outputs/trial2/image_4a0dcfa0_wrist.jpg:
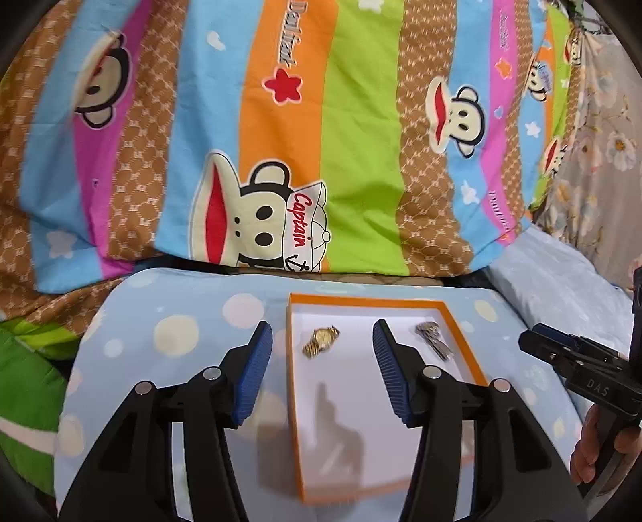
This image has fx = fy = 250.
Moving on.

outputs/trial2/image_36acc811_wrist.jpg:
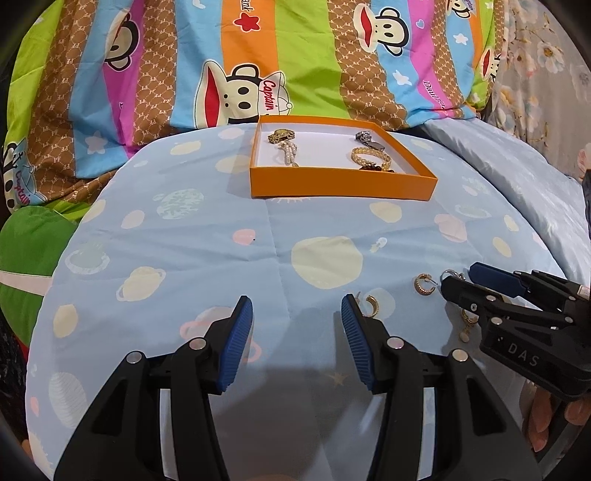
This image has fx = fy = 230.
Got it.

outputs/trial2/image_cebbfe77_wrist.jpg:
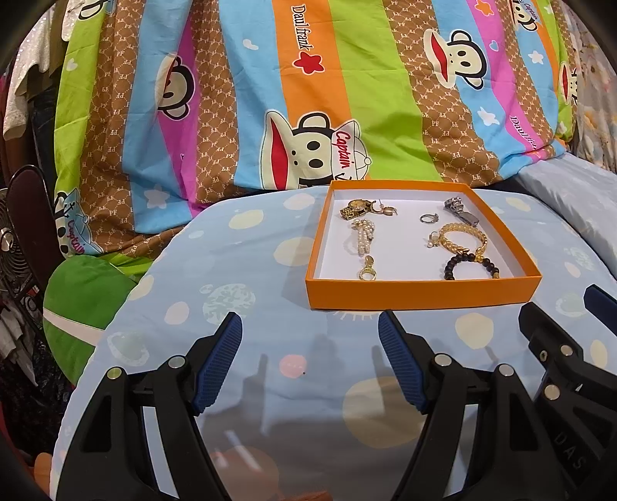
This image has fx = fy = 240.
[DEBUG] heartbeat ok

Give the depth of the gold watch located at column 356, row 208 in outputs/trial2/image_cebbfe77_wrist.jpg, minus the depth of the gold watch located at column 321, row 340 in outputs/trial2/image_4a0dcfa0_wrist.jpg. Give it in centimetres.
4.7 cm.
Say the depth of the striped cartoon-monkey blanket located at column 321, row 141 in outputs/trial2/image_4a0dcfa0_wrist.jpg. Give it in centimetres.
~35.3 cm.
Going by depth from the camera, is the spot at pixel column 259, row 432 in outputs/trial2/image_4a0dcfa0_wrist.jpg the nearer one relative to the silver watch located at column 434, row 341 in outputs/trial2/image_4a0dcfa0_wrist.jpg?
Yes.
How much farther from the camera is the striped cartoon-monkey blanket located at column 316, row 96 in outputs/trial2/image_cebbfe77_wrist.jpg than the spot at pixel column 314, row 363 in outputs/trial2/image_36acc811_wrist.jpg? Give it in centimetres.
28.8 cm.
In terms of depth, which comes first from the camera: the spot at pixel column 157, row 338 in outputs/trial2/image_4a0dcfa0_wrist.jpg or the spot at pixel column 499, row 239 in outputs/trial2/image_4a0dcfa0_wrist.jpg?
The spot at pixel column 157, row 338 in outputs/trial2/image_4a0dcfa0_wrist.jpg.
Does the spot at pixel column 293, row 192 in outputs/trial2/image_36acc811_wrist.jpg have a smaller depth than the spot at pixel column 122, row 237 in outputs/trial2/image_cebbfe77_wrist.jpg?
Yes.
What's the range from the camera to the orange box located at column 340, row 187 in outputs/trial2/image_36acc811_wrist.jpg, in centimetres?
~21.7 cm.
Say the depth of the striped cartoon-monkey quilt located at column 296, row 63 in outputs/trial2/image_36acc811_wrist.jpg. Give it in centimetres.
~40.6 cm.
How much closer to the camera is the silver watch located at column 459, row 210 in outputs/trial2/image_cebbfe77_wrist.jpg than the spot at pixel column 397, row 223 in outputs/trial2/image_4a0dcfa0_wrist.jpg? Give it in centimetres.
16.0 cm.
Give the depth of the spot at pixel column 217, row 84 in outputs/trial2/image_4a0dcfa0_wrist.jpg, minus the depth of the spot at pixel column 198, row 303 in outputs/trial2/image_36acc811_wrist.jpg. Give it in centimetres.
11.9 cm.
